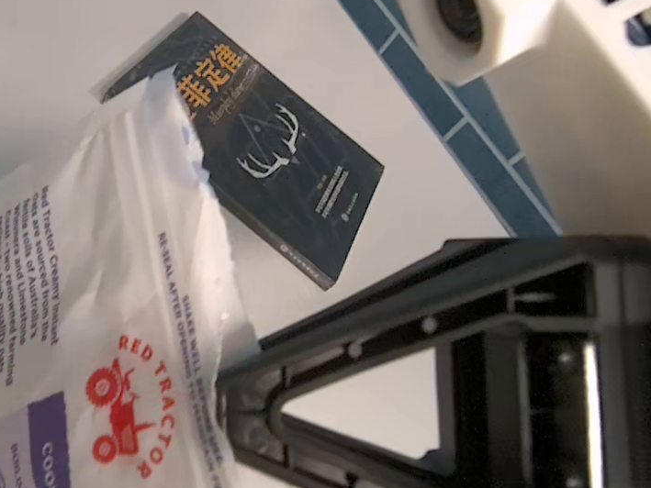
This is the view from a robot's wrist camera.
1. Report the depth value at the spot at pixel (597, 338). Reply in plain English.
The spot at pixel (597, 338) sits 129mm from the camera.
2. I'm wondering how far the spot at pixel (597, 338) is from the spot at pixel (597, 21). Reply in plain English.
Taking depth into account, the spot at pixel (597, 21) and the spot at pixel (597, 338) are 61mm apart.
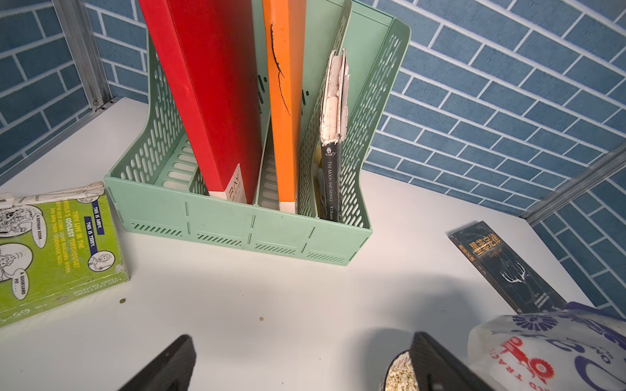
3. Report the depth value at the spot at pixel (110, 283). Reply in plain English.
The spot at pixel (110, 283) sits 234mm from the camera.
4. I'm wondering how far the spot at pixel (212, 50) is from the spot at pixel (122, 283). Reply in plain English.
Taking depth into account, the spot at pixel (122, 283) and the spot at pixel (212, 50) are 255mm apart.
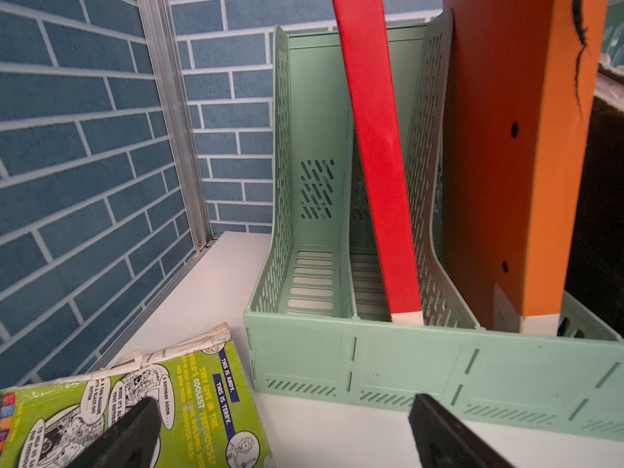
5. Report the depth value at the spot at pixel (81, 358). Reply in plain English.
The spot at pixel (81, 358) sits 282mm from the camera.
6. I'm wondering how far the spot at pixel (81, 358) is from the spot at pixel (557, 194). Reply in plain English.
Taking depth into account, the spot at pixel (557, 194) and the spot at pixel (81, 358) are 453mm apart.
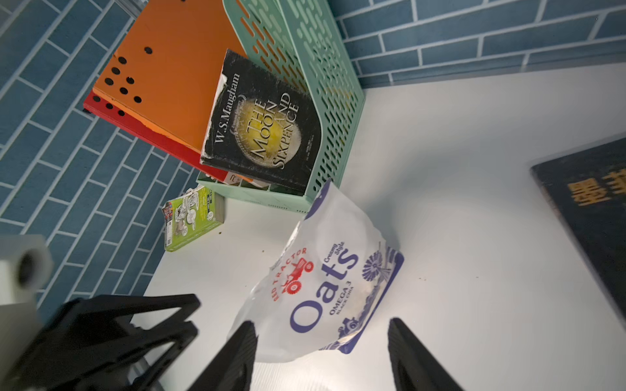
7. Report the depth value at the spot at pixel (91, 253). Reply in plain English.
The spot at pixel (91, 253) sits 571mm from the camera.
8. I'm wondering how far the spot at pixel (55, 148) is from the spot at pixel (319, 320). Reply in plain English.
Taking depth into account, the spot at pixel (319, 320) and the spot at pixel (55, 148) are 691mm apart.
